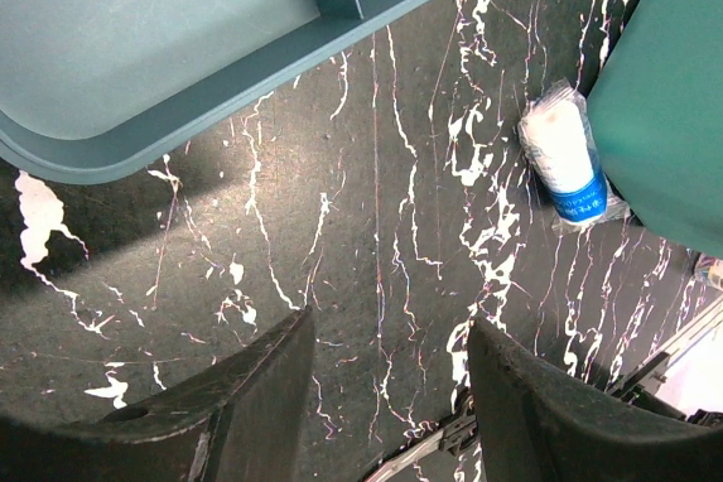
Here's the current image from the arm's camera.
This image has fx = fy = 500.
Give me the direct distance from the wrapped white bandage roll @ [563, 162] to the tray @ [189, 67]. In centimeters, please. Digits only. Answer: 19.2
Any idea how wide the wrapped white bandage roll is? In centimeters, please. Digits only. Answer: 3.7
